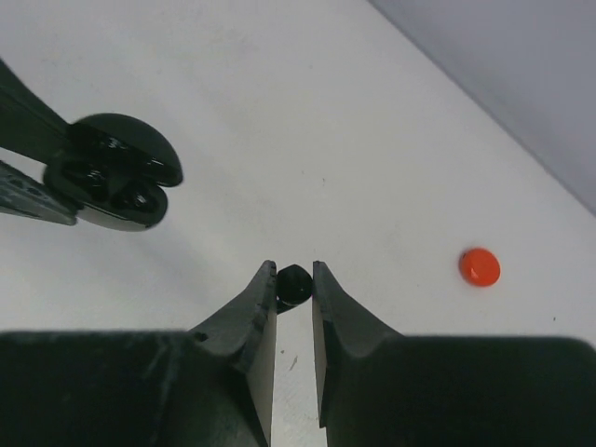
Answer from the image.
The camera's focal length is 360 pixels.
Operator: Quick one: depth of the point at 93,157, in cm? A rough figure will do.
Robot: 15 centimetres
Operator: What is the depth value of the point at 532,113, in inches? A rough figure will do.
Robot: 21 inches
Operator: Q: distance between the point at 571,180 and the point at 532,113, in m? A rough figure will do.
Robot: 0.12 metres
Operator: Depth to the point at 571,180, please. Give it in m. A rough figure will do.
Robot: 0.55 metres
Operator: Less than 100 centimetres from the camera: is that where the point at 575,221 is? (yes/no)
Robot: yes
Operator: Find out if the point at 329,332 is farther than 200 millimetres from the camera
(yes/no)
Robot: no
